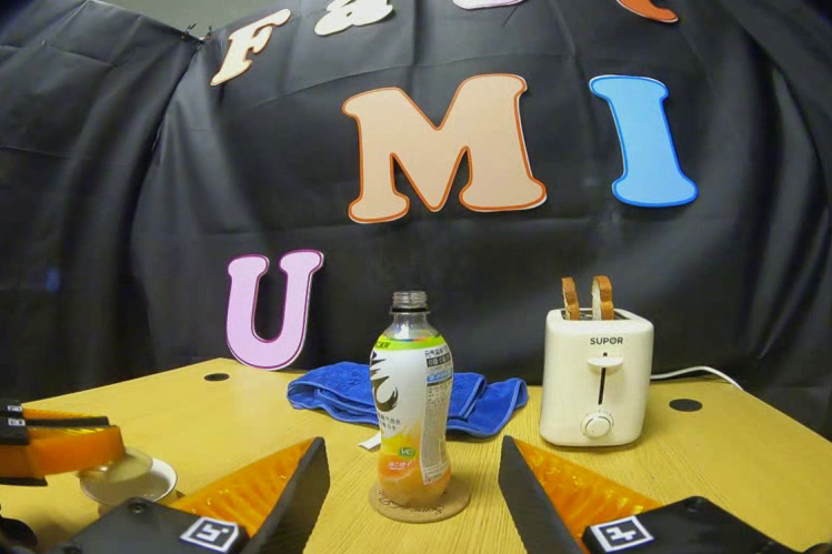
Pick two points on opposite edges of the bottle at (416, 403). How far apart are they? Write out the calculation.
True span ≈ 6.3 cm
Opposite edges: (374, 405), (450, 403)
Apparent span = √((450 - 374)² + (405 - 403)²) = 76 px
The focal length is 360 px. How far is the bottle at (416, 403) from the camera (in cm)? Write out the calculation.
Distance = focal length × true span / apparent span = 360 × 6.3 / 76 = 29.8 cm
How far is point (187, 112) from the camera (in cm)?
89.4
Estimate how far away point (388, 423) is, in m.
0.280
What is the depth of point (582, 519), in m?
0.079
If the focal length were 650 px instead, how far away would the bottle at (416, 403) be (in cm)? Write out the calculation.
Distance = focal length × true span / apparent span = 650 × 6.3 / 76 = 53.9 cm
